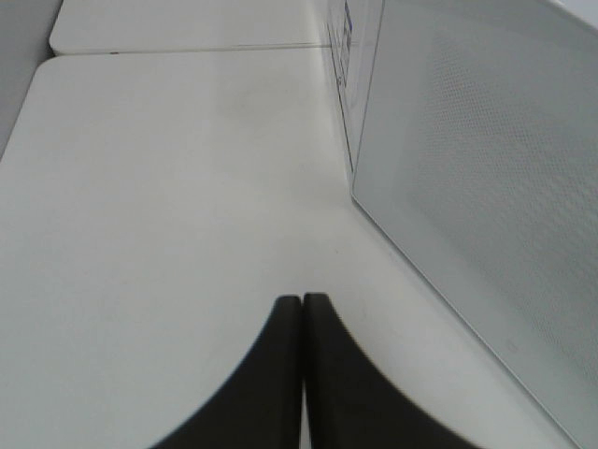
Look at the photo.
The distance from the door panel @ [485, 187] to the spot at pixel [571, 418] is 166 mm.
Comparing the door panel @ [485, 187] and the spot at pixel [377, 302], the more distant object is the spot at pixel [377, 302].
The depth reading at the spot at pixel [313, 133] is 483 mm.
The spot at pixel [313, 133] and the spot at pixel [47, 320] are 295 mm apart.
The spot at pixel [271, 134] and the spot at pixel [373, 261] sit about 177 mm from each other.
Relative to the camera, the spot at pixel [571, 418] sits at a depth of 300 mm.
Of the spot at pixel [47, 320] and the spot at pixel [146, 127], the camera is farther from the spot at pixel [146, 127].
